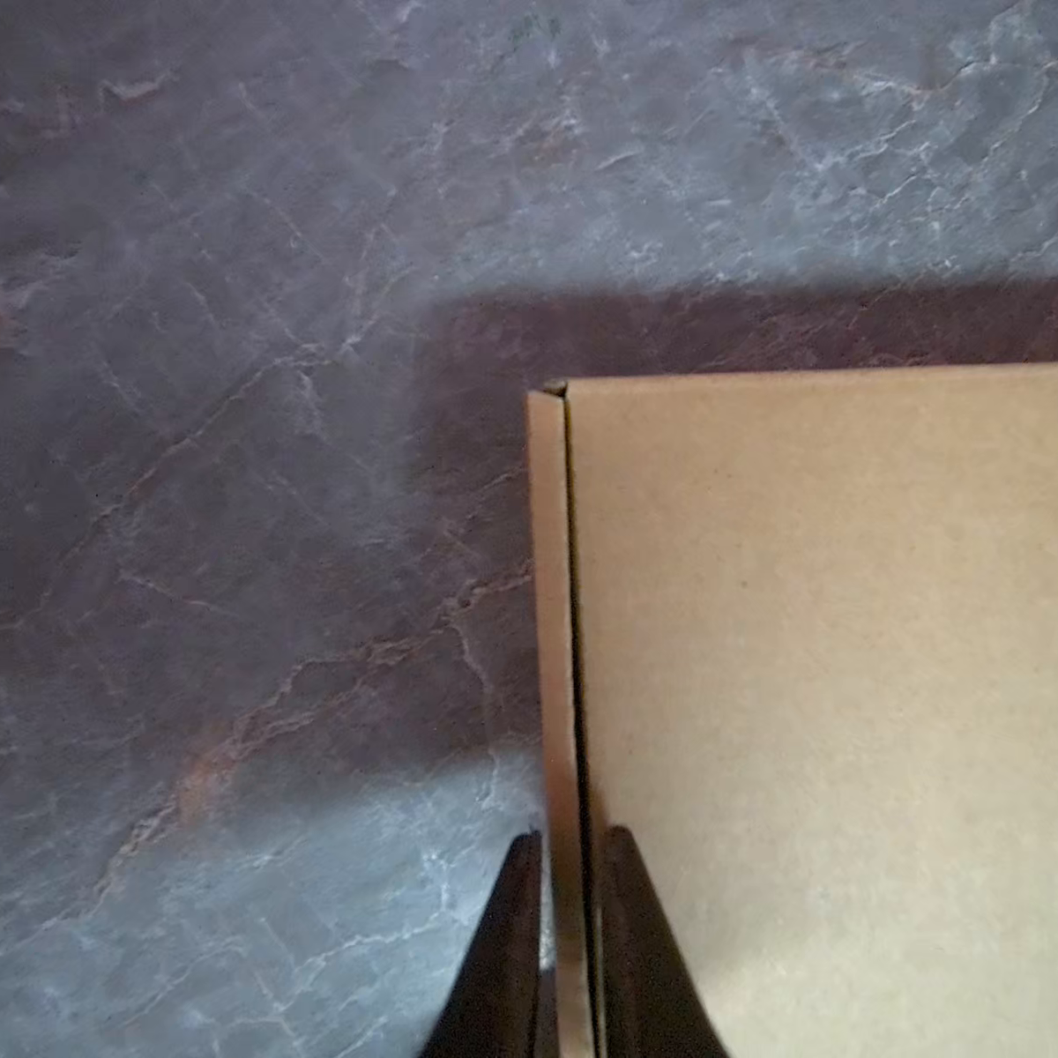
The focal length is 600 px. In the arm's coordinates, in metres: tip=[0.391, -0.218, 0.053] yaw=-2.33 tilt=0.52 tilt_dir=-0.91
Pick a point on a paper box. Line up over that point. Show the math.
Paper box: at (968, 686)
Going straight down, the gripper lands at: (563, 856)
Offset right in the image ≈ 0.072 m
Offset up in the image ≈ 0.024 m
Image right, in the arm's axes = (cos(yaw), sin(yaw)) = (cos(-2.33), sin(-2.33)) = (-0.688, -0.725)
Image up, in the arm's axes = (-sin(yaw), cos(yaw)) = (0.725, -0.688)
Move = offset right × image right + offset up × image up = 0.072 × (-0.688, -0.725) + 0.024 × (0.725, -0.688) = (-0.032, -0.069) m
New position = tip + move = (0.391, -0.218) + (-0.032, -0.069) = (0.359, -0.287) m
Distance to move = √((-0.032)² + (-0.069)²) = 0.076 m
Lined up already (within 0.02 m)? 0.076 ≥ 0.02, so no
